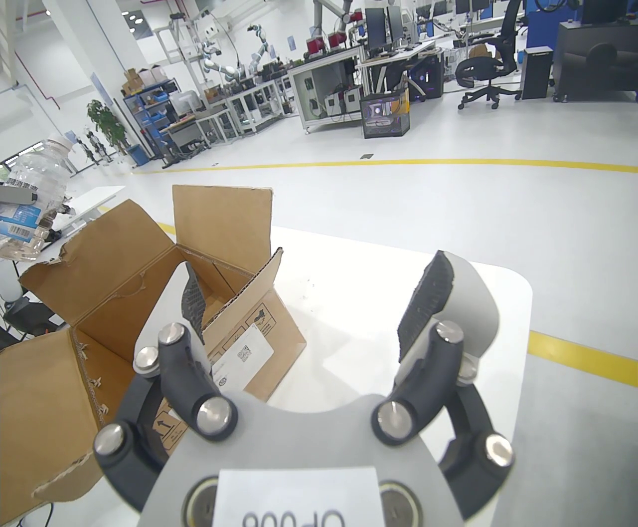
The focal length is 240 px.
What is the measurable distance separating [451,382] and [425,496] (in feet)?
0.09

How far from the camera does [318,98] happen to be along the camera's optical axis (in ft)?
11.09

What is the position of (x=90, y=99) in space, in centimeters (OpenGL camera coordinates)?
(-492.4, 347.3, -490.2)

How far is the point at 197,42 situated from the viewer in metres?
4.63

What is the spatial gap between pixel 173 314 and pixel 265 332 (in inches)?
9.83

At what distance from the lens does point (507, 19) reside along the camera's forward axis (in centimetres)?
213.4

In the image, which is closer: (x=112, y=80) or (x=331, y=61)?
(x=331, y=61)

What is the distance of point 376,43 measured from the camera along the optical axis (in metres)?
2.50

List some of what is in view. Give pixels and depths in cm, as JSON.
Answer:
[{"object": "white table", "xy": [359, 279], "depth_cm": 49.5}, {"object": "open cardboard box", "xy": [114, 259], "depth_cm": 43.5}]

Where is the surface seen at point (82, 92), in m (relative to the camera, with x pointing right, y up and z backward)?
(-4.999, 3.554, -4.766)

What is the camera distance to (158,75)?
16.084 ft

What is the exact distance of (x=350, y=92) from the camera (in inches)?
116.67

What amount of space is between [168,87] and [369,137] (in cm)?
497.3

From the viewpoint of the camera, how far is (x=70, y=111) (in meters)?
4.72

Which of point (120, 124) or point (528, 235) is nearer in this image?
point (528, 235)

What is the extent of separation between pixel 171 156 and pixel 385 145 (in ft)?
14.51

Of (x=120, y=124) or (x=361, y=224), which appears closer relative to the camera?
(x=361, y=224)

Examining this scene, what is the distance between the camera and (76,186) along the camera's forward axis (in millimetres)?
4660
